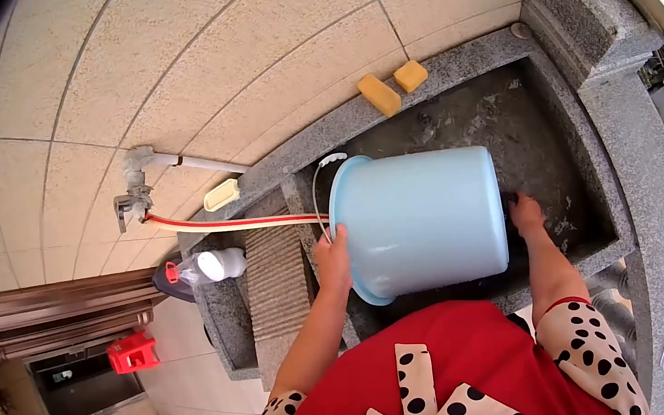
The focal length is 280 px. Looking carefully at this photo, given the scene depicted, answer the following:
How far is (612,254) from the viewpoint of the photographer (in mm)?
338

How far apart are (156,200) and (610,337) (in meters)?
0.935

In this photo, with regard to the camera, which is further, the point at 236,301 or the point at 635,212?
the point at 236,301

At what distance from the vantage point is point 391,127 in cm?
71.7

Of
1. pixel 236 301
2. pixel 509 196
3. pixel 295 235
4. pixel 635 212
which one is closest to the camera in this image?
pixel 635 212

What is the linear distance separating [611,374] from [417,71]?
577 mm

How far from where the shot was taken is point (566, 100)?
0.389m

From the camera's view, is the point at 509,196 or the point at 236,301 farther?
the point at 236,301

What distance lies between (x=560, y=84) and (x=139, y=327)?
4006mm

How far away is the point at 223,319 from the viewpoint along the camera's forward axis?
908 mm

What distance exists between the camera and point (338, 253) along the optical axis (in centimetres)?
46.4

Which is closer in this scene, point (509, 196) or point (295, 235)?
point (509, 196)

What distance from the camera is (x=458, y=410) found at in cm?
16.7

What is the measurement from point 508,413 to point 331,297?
31.1 cm

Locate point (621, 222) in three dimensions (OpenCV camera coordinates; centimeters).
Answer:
(55.4, 1.5, 32.9)

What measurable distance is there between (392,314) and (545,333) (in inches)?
19.20

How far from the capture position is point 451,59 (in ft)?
1.660

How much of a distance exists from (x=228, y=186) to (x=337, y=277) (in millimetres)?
442

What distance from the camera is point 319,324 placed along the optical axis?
0.401m

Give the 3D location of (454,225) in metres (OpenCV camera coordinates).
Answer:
(0.214, 0.031, 0.462)

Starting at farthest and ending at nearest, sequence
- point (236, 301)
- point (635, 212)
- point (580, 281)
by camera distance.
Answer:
point (236, 301), point (635, 212), point (580, 281)

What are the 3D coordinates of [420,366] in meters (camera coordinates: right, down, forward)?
(0.082, 0.157, 0.238)

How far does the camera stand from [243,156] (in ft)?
2.306
